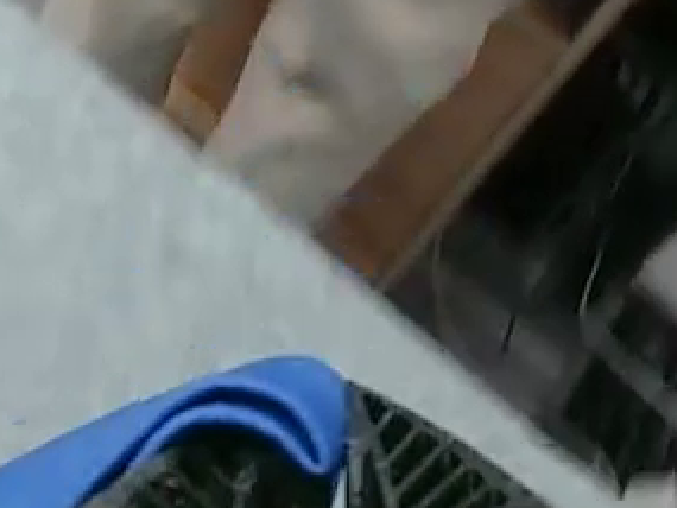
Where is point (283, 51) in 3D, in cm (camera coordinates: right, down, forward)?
(-4.3, -16.1, 85.0)

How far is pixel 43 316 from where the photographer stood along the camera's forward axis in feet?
1.564

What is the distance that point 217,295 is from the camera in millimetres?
517

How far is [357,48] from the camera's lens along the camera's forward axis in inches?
31.73

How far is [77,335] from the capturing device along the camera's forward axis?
0.477 meters

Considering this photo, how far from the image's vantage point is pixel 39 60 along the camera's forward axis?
57.0cm

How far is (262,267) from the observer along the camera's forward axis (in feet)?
1.763

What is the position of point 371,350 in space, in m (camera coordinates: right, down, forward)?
(0.016, 0.047, 0.529)

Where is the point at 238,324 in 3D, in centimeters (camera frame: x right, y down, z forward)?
(-4.7, 3.3, 51.0)

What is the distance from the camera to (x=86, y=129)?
1.811 feet

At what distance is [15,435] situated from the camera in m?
0.438

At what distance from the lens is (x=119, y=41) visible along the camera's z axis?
898 millimetres
